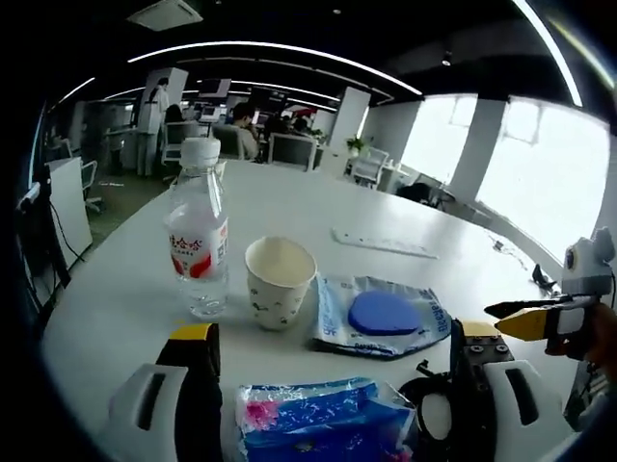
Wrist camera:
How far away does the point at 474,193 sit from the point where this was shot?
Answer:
222.4 centimetres
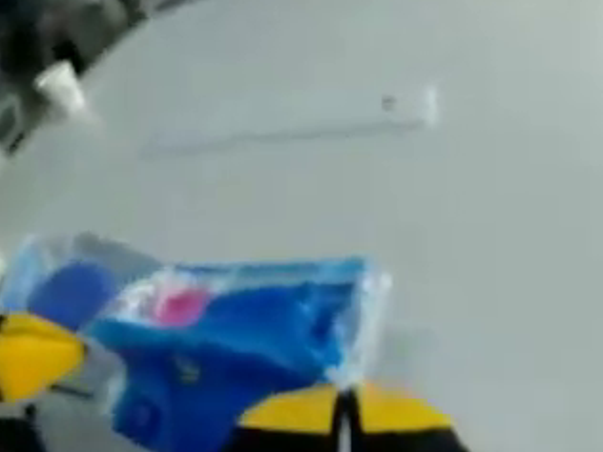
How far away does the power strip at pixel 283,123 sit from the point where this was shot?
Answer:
35.9 centimetres
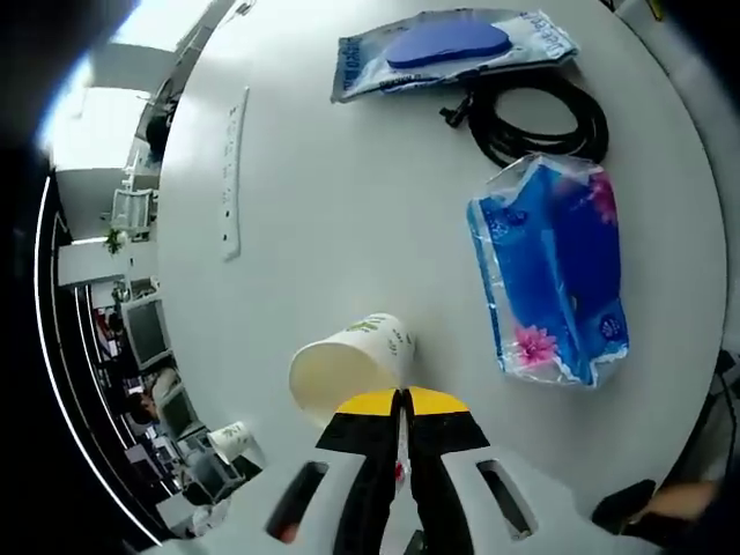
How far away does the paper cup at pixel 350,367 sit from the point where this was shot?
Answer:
11.9 centimetres
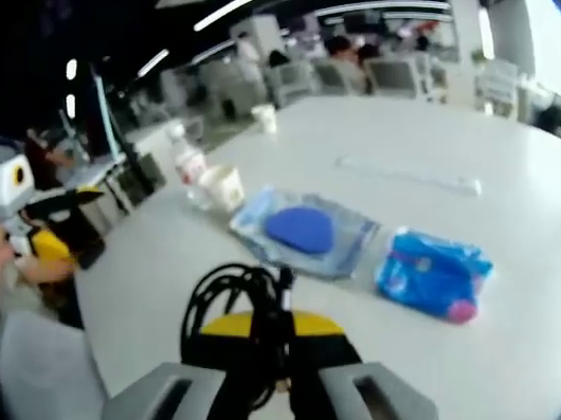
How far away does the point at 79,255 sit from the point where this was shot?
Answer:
40.4 centimetres
